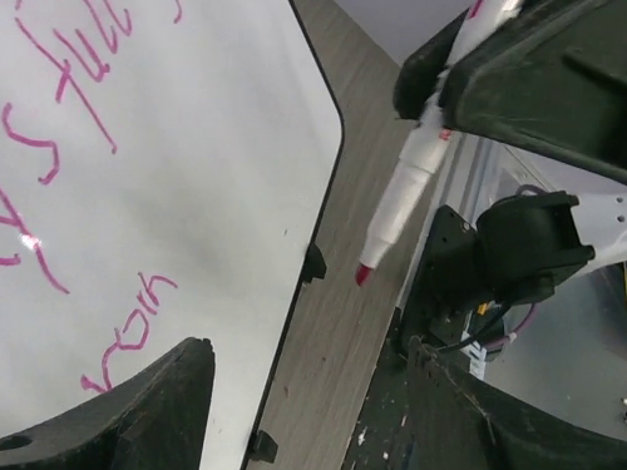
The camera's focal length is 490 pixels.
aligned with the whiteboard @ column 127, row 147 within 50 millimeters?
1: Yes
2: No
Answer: 2
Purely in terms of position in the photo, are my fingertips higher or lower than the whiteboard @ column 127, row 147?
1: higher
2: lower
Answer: 2
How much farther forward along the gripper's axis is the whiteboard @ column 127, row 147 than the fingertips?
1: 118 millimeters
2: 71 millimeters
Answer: 1
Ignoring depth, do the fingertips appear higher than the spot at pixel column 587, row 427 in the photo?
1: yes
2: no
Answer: 1
